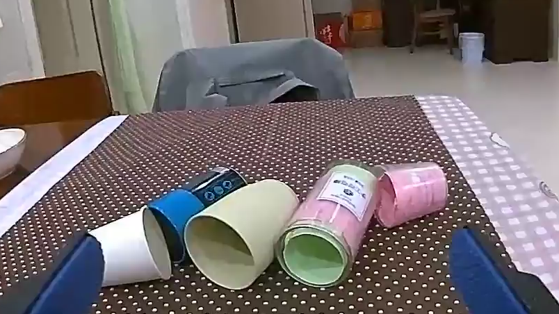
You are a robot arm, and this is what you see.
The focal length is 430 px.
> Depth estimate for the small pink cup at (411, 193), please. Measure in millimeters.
Estimated at 407 millimeters.
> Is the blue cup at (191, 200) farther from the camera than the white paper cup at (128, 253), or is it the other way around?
Probably the blue cup.
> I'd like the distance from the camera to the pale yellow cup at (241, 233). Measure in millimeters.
341 millimeters.
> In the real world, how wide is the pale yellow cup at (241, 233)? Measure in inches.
It measures about 3 inches.
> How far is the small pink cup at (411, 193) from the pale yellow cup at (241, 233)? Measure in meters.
Around 0.18 meters.
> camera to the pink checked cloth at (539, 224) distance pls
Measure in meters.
Somewhere near 0.38 meters.
